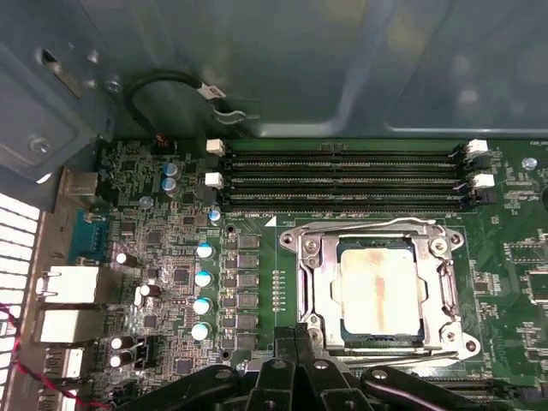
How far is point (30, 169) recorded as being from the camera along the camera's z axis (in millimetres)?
141

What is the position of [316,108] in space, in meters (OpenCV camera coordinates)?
(0.024, -0.055, 0.185)

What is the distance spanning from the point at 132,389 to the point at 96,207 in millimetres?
99

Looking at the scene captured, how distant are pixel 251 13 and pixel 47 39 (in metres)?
0.073

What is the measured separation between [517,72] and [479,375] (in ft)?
0.483

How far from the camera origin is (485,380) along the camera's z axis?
0.553 ft

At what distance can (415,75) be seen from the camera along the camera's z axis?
155mm

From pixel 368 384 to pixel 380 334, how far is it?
71 mm

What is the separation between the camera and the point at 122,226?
19.1 cm

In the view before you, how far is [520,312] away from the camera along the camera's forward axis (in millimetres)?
179

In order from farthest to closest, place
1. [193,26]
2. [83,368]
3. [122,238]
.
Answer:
[122,238] → [83,368] → [193,26]

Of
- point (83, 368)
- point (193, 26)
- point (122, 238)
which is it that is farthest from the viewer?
point (122, 238)

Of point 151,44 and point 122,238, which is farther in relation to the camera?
point 122,238

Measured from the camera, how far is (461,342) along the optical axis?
0.170 m

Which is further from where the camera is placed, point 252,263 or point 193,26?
point 252,263

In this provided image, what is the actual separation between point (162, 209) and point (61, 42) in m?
0.095

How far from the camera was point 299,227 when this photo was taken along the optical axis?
19.0 cm

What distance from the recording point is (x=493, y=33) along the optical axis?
13.0 cm

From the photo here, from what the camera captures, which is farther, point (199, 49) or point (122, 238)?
point (122, 238)

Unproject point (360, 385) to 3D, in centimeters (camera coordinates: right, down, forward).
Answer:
(2.7, 5.5, 10.5)

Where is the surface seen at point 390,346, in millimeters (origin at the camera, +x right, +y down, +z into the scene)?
(59, 69, 170)

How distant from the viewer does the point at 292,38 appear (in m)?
0.137

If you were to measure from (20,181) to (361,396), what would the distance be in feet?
0.505
